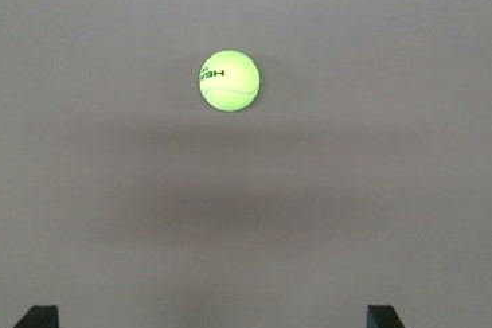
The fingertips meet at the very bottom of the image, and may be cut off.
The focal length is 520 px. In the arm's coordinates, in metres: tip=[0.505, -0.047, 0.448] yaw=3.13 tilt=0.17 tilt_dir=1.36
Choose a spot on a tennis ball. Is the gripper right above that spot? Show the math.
Tennis ball: pixel (230, 78)
Spot straight below the gripper: (249, 82)
Offset right in the picture ≈ -0.020 m
Offset up in the picture ≈ 0.005 m
Picture right, in the arm's axes = (cos(yaw), sin(yaw)) = (cos(3.13), sin(3.13)) = (-1.000, 0.012)
Picture up, in the arm's axes = (-sin(yaw), cos(yaw)) = (-0.012, -1.000)
Move = offset right × picture right + offset up × picture up = -0.020 × (-1.000, 0.012) + 0.005 × (-0.012, -1.000) = (0.020, -0.005) m
Goal = tip + move = (0.505, -0.047) + (0.020, -0.005) = (0.525, -0.052) m
Length of the move = √(0.020² + (-0.005)²) = 0.021 m
Lined up (within 0.02 m)? 0.021 ≥ 0.02, so no
